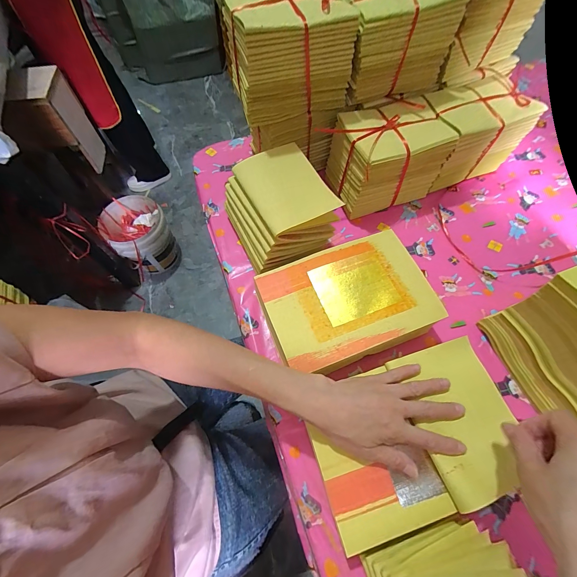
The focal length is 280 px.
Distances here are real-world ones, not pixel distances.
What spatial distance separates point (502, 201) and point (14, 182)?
4.075ft

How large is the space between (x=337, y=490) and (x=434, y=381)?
167mm

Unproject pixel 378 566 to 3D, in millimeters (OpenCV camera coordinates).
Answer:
(91, 281, 287)

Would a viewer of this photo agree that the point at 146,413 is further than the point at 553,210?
No

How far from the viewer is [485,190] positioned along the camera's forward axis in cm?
55.9

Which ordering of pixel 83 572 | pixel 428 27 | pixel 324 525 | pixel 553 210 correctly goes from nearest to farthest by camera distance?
pixel 83 572 < pixel 324 525 < pixel 428 27 < pixel 553 210

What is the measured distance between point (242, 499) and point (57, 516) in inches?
12.63

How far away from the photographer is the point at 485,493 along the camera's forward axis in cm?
29.1

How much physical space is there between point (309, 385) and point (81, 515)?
8.41 inches

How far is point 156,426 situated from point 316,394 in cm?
27.0

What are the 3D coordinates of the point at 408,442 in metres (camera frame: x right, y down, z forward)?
(0.128, 0.165, 0.304)

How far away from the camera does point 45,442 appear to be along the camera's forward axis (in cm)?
21.8

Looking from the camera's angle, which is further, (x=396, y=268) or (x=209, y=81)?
(x=209, y=81)

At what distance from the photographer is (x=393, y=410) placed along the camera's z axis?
31.0 cm

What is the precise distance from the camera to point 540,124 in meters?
0.63

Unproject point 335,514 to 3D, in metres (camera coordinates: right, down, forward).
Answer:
(0.050, 0.238, 0.300)

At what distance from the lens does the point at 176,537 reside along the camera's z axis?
362 mm

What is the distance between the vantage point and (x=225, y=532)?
0.44 metres

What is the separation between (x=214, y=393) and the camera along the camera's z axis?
0.57 m

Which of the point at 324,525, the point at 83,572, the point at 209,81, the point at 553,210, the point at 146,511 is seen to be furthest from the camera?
the point at 209,81

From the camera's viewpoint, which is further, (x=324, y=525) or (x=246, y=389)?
(x=324, y=525)

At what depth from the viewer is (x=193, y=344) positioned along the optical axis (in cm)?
31.9

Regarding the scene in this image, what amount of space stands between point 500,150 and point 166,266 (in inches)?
49.22
